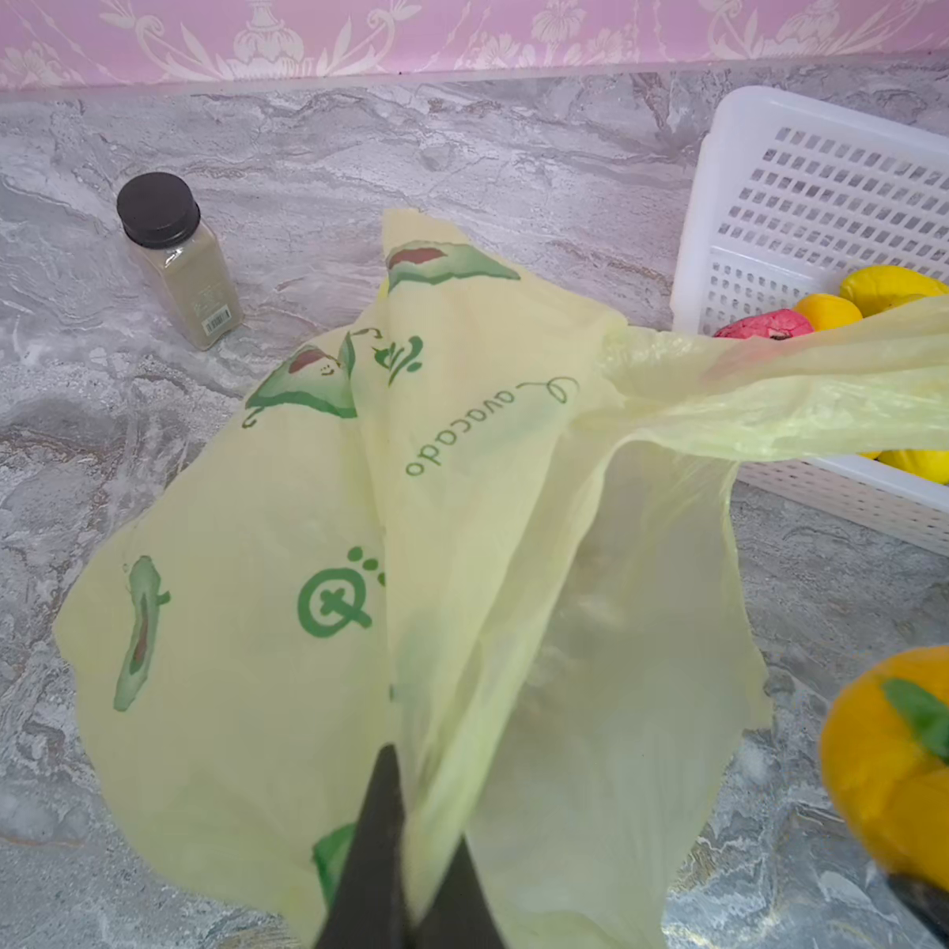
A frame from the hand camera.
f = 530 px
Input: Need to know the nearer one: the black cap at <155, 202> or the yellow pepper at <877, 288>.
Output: black cap
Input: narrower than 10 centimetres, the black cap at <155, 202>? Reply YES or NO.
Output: YES
